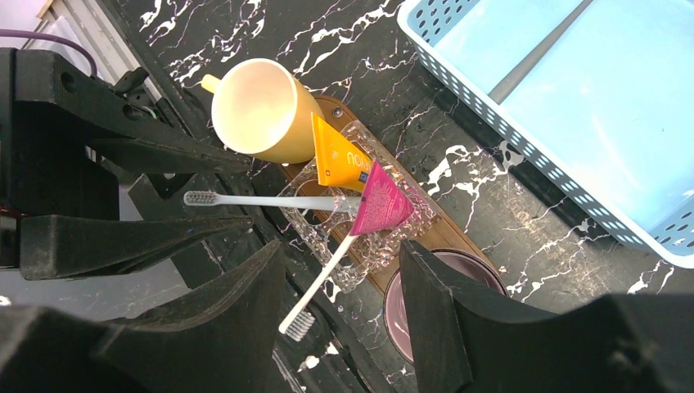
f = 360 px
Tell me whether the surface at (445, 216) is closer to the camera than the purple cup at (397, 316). No
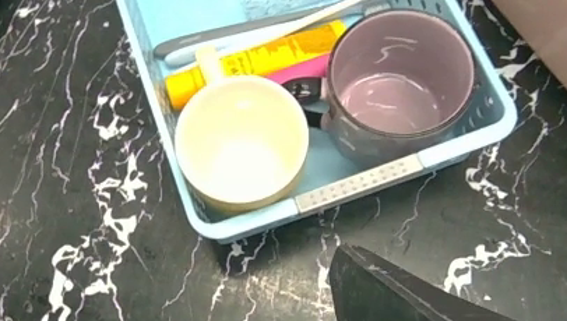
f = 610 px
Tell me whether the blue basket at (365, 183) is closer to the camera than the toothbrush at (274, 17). Yes
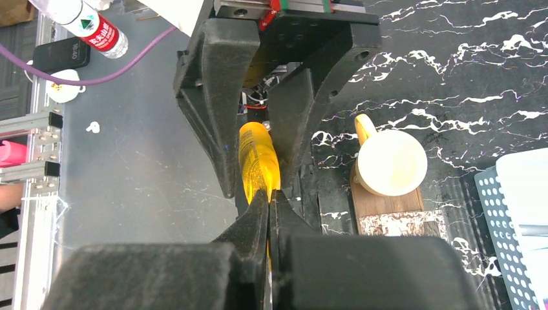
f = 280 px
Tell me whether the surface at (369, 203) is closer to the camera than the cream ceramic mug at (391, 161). No
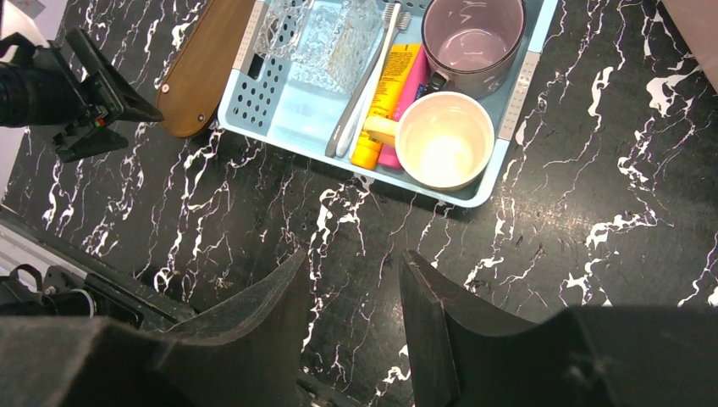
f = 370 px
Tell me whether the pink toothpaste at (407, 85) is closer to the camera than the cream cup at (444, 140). No
